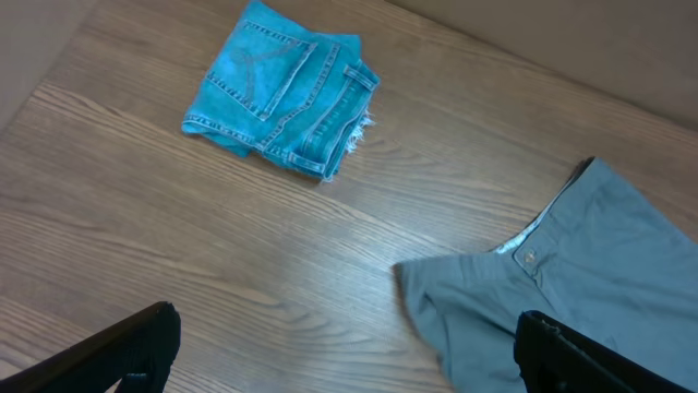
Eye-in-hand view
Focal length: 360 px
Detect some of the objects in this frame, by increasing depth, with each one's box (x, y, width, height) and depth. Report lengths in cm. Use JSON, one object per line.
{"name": "folded blue denim shorts", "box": [182, 1, 198, 179], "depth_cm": 50.5}
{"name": "folded blue denim shorts", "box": [398, 158, 300, 235], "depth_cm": 55.5}

